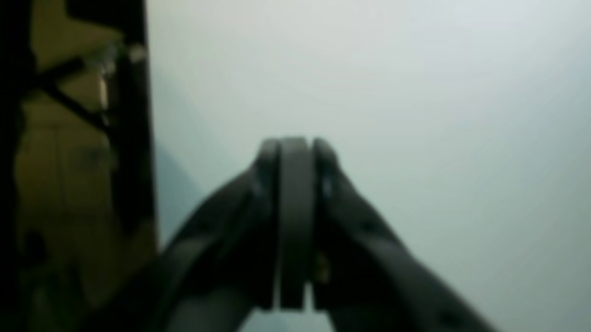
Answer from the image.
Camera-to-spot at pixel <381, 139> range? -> about 23.7 centimeters
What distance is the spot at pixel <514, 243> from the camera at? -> about 19.4 centimeters
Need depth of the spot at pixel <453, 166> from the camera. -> about 21.2 centimeters
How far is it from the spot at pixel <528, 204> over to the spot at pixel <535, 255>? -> about 2.4 centimeters
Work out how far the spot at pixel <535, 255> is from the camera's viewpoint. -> about 18.8 centimeters
